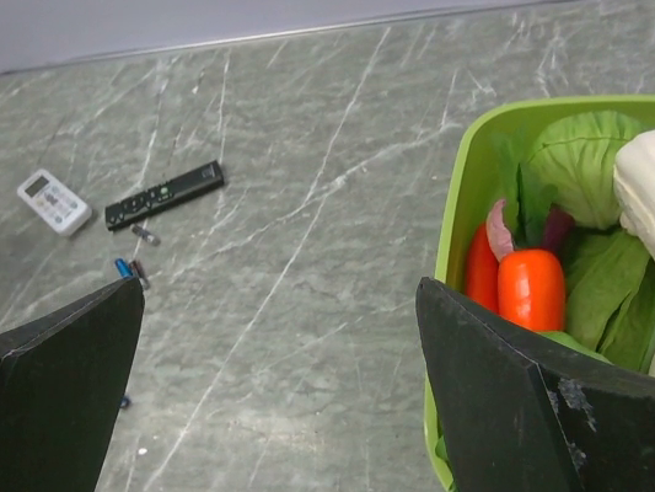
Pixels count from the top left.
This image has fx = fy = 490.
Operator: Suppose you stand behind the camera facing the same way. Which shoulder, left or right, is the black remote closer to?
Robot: left
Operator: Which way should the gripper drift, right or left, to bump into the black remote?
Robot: left
